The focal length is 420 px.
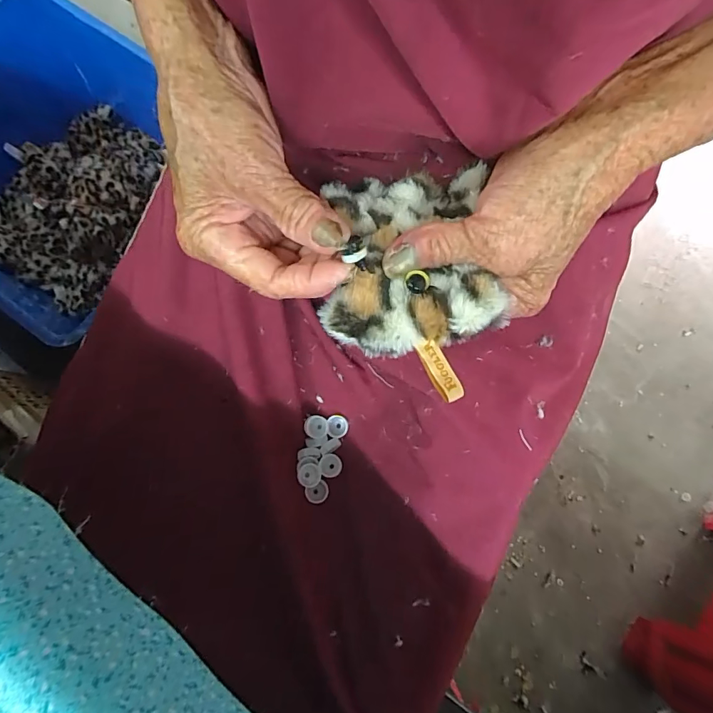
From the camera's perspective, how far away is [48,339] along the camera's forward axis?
23.55 inches

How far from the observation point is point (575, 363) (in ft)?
0.920

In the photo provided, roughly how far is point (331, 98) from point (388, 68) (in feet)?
0.098

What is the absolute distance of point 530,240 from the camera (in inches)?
7.10

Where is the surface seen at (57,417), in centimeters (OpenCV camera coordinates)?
(-20.6, 4.2, 29.2)

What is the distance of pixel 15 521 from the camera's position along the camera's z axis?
138 millimetres

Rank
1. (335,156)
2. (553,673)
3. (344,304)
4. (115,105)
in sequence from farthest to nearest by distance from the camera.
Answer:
(115,105) → (553,673) → (335,156) → (344,304)

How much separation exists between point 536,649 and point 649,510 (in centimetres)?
36.6

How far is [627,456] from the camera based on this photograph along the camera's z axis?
2.968ft

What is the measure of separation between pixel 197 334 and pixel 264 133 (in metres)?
0.156

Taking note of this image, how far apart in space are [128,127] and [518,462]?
1.181m

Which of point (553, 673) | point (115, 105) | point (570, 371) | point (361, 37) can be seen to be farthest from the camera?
point (115, 105)

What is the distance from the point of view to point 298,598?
28.5 centimetres

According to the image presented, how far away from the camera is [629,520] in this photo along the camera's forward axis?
0.854m

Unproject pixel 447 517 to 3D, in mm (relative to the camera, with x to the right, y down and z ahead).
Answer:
(56, 100, 263)

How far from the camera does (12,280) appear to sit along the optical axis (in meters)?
0.857

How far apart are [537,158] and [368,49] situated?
3.31 inches

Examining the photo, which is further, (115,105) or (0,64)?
(115,105)

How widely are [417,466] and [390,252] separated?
5.70 inches

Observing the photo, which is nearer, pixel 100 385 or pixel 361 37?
pixel 361 37

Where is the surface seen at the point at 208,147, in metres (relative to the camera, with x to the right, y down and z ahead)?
(-0.065, -0.092, 0.186)

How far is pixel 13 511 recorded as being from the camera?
0.461ft

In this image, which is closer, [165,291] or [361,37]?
[361,37]
